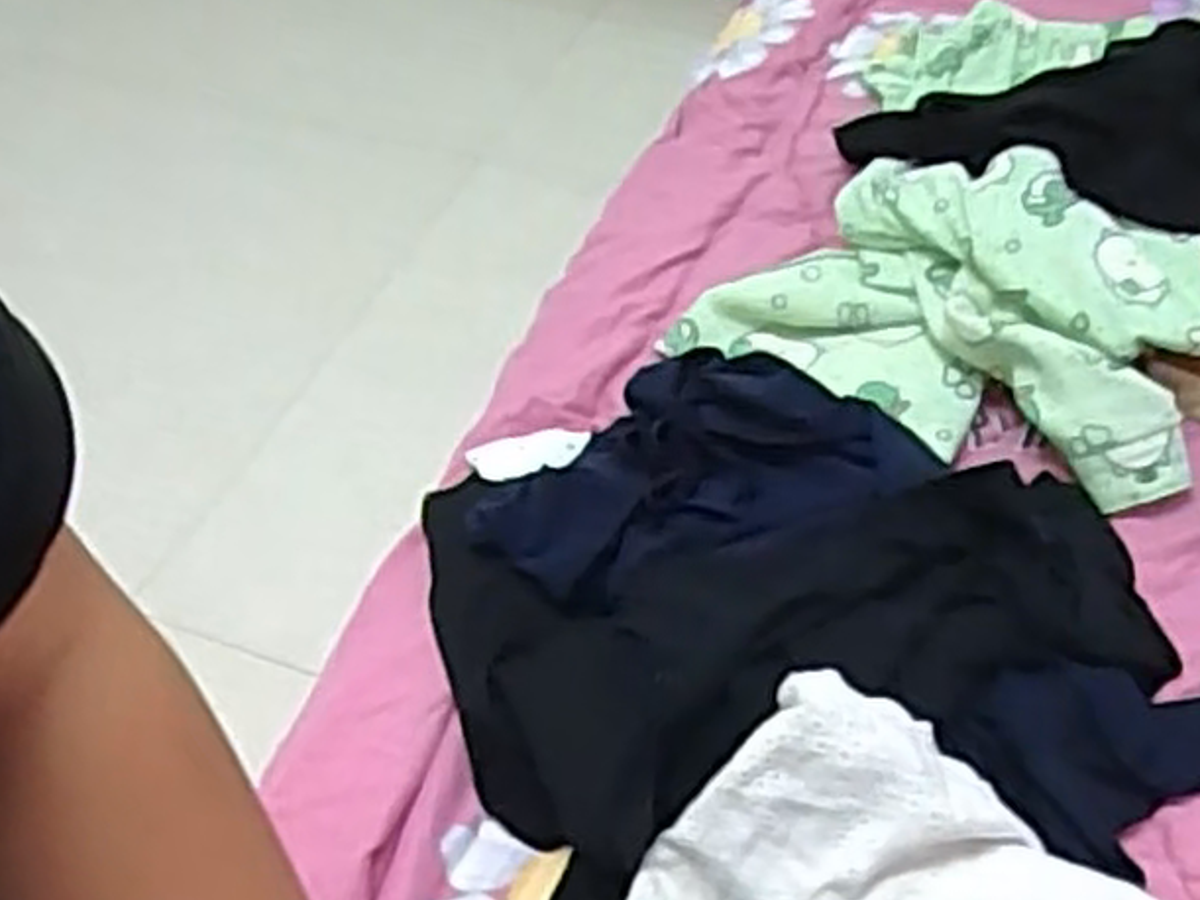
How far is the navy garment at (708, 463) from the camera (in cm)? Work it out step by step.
Endpoints: (478, 548), (868, 403)
Physical span ≈ 24.7 cm
Span in pixels = √((868 - 478)² + (548 - 403)²) = 416 px
Focal length ≈ 1400 px
Distance = focal length × physical span / span in pixels = 1400 × 24.7 / 416 = 83.1 cm
